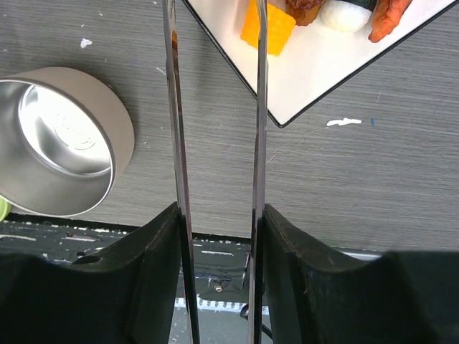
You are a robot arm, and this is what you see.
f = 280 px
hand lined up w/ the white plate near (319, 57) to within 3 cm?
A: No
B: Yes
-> A: No
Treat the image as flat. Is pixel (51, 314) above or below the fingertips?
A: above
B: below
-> B: below
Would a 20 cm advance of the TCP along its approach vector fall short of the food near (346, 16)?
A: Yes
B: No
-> B: No
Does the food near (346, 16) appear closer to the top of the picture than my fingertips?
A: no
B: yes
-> B: yes
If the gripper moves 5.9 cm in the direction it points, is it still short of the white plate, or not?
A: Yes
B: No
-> A: Yes
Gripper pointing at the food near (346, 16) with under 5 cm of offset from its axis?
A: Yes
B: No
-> B: No
